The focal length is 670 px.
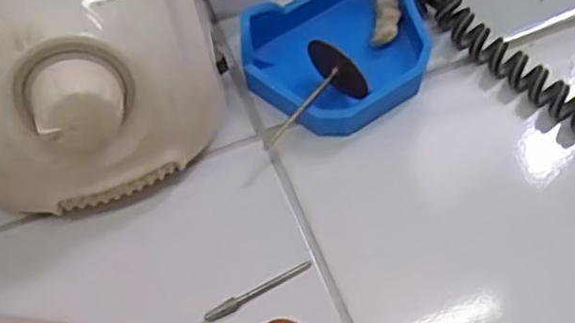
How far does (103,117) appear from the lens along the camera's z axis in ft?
0.729

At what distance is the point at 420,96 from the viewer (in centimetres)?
29.2

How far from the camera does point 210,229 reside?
26.7 centimetres

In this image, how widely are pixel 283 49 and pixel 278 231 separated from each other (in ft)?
0.279

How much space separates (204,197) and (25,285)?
0.244ft

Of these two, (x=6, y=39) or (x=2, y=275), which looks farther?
(x=2, y=275)

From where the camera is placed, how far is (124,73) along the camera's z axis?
0.235m

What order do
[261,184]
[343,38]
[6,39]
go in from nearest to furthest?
1. [6,39]
2. [261,184]
3. [343,38]

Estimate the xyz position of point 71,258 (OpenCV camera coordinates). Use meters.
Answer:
(-0.083, 0.038, 0.266)

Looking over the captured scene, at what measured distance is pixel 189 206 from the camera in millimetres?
272

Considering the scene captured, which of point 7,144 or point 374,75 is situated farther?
point 374,75

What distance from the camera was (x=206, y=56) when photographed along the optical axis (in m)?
0.258

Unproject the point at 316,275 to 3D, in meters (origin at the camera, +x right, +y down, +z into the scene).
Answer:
(0.011, 0.044, 0.257)

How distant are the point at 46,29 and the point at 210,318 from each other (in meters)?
0.114

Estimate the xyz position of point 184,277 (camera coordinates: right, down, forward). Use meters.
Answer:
(-0.039, 0.044, 0.258)

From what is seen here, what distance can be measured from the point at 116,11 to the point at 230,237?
0.093 metres

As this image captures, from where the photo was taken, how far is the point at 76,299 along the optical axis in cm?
25.6

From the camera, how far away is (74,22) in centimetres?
22.4

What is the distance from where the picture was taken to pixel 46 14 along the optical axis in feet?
0.725

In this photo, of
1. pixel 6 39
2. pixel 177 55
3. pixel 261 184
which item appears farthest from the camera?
pixel 261 184

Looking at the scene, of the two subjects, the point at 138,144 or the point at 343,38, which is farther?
the point at 343,38

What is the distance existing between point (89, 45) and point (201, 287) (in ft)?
0.313

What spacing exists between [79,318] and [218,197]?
0.069 meters
